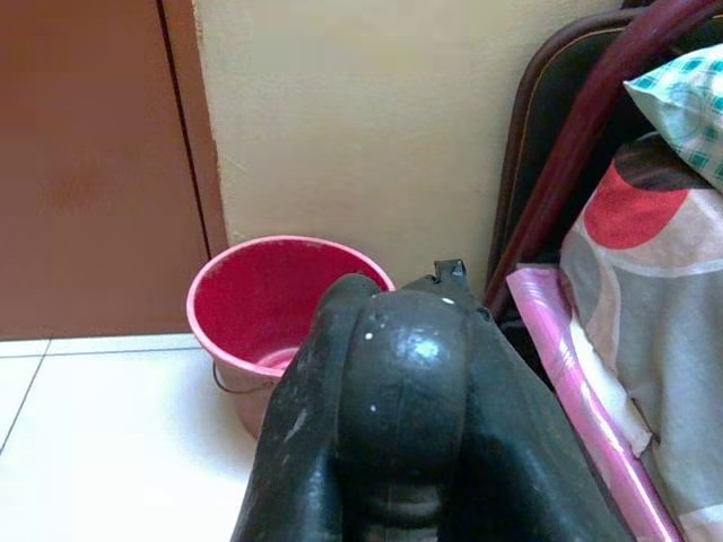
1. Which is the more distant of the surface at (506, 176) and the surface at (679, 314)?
surface at (506, 176)
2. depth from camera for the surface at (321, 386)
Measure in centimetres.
6.2
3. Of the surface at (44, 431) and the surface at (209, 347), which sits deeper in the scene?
surface at (44, 431)
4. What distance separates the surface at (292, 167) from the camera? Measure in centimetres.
67.5
